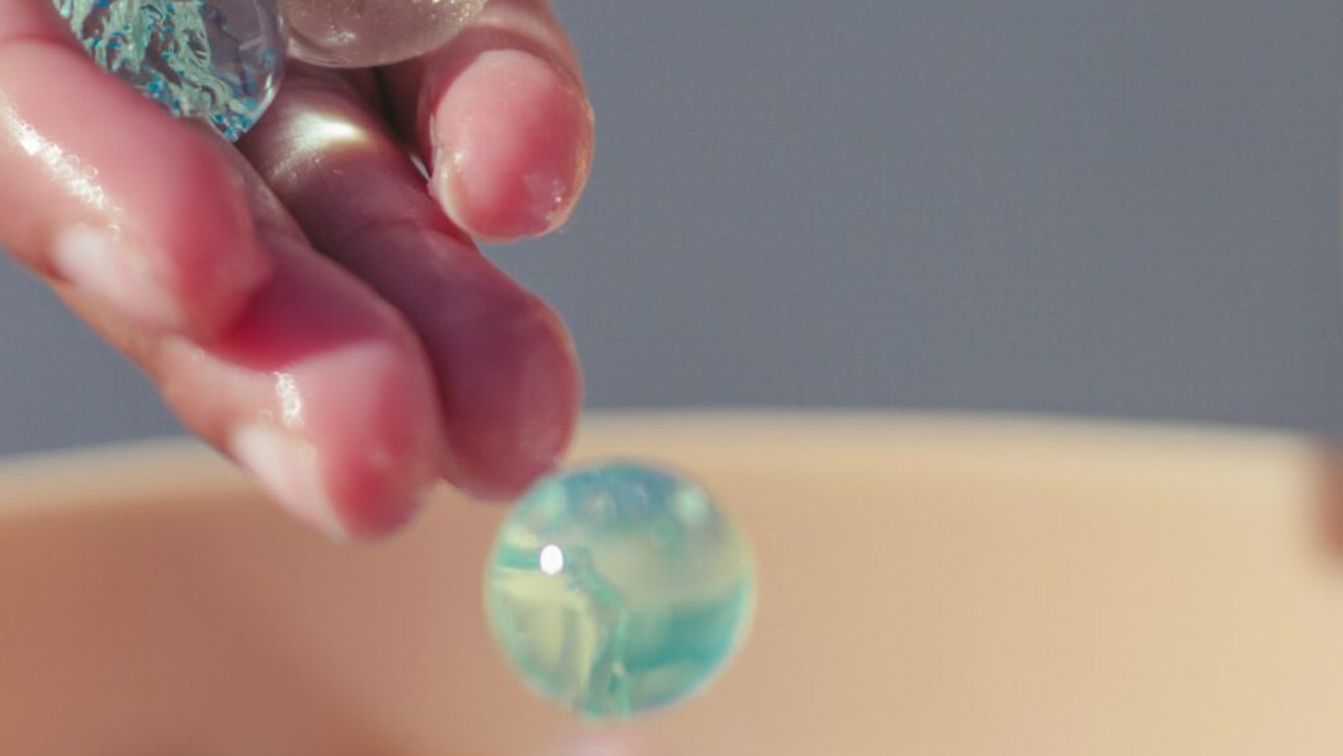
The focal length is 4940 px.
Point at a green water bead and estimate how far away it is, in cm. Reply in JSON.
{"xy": [619, 589], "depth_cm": 28.5}
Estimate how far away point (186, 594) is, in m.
0.342
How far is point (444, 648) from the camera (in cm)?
34.8
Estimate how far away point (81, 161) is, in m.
0.233
